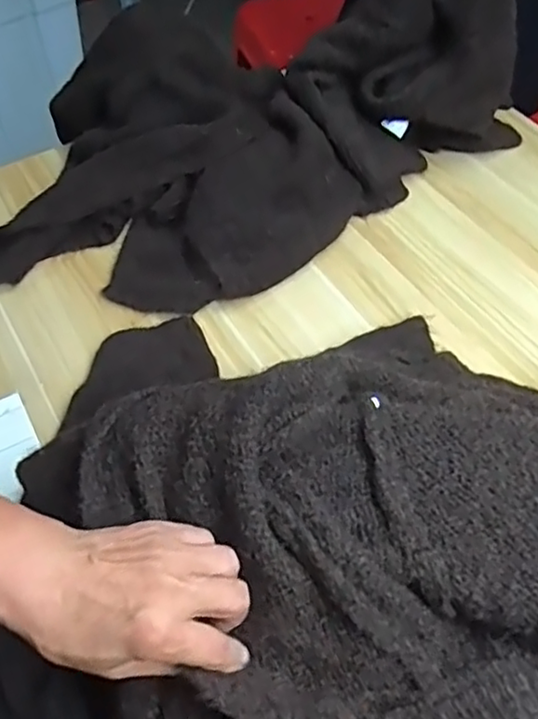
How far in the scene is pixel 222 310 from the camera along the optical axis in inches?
30.29

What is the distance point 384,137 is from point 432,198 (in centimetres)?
10.9

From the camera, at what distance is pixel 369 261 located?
805mm

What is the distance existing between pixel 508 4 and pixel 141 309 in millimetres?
590

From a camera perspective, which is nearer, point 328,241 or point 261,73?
point 328,241

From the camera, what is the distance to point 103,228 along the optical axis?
32.17 inches

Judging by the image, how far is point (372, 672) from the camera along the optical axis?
1.314 feet

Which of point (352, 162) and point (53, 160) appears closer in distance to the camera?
point (352, 162)

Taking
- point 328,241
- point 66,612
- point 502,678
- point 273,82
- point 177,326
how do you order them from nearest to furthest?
1. point 66,612
2. point 502,678
3. point 177,326
4. point 328,241
5. point 273,82

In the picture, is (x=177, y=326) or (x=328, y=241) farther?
(x=328, y=241)

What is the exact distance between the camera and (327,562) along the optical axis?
0.387 metres

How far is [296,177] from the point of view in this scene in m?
0.788

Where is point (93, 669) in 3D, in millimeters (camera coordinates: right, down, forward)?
(-91, 160, 353)

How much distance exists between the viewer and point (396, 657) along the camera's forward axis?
39.8 centimetres

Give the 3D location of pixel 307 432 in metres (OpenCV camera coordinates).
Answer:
(0.024, 0.044, 0.412)

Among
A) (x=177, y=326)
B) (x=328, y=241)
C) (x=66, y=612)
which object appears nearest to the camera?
(x=66, y=612)

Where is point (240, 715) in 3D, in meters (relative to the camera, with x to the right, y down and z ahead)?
(-0.015, 0.188, 0.364)

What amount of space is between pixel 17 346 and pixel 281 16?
3.925 feet

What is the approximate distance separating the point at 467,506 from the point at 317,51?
674 mm

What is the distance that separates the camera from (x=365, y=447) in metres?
0.420

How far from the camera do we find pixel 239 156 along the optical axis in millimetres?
831

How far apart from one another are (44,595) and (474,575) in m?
0.239

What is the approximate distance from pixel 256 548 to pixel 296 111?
62.9 centimetres
